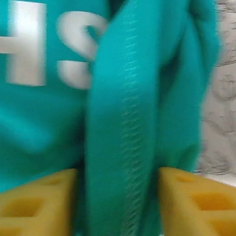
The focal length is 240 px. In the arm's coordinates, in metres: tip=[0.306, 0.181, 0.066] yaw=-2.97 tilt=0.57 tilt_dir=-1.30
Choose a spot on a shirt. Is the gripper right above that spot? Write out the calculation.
Shirt: pixel (129, 124)
Spot straight below the gripper: (118, 179)
Offset right in the picture ≈ 0.005 m
Offset up in the picture ≈ 0.022 m
Picture right, in the arm's axes = (cos(yaw), sin(yaw)) = (cos(-2.97), sin(-2.97)) = (-0.985, -0.171)
Picture up, in the arm's axes = (-sin(yaw), cos(yaw)) = (0.171, -0.985)
Move = offset right · picture right + offset up · picture up = 0.005 · (-0.985, -0.171) + 0.022 · (0.171, -0.985) = (-0.001, -0.023) m
New position = tip + move = (0.306, 0.181) + (-0.001, -0.023) = (0.305, 0.158) m
Length of the move = √((-0.001)² + (-0.023)²) = 0.023 m
Lined up (within 0.02 m)? 0.023 ≥ 0.02, so no
